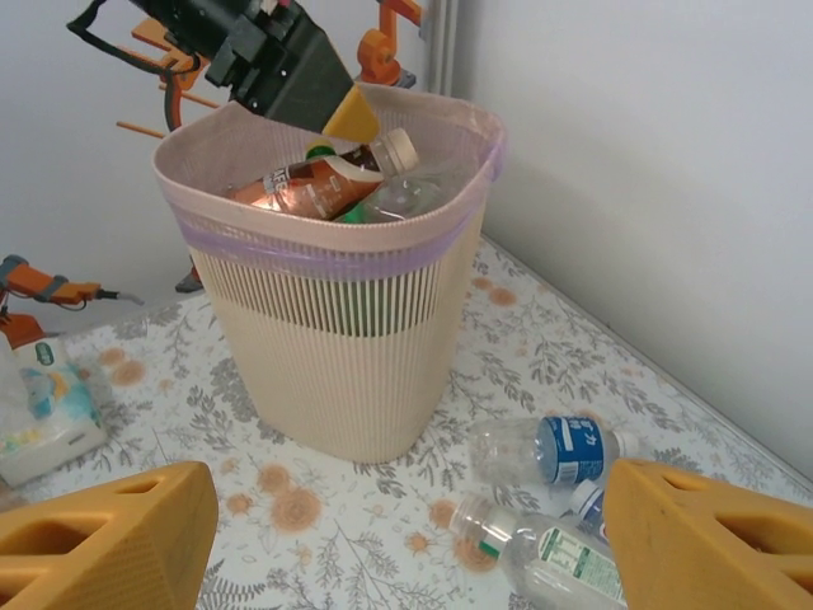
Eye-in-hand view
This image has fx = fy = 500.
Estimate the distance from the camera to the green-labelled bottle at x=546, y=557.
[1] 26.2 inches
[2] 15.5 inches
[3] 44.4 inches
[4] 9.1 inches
2
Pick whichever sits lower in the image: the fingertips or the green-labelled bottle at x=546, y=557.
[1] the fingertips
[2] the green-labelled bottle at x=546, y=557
2
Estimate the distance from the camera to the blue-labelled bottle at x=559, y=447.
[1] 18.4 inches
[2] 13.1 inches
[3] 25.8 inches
1
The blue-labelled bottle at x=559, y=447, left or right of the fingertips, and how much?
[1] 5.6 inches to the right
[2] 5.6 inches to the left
1
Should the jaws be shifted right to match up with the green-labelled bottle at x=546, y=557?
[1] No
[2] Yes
2
